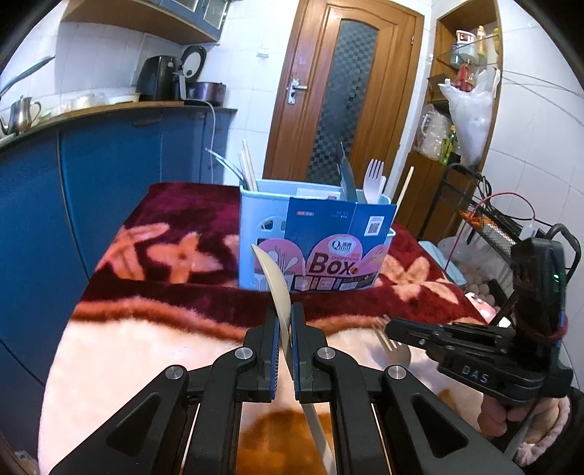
the spot at 154,98 distance to camera ... 29.7 in
the spot at 227,140-the spot at 380,407 closer to camera ... The spot at 380,407
depth to the spot at 125,246 ... 10.0 in
nearer of the spot at 249,197 and the spot at 143,200 ... The spot at 249,197
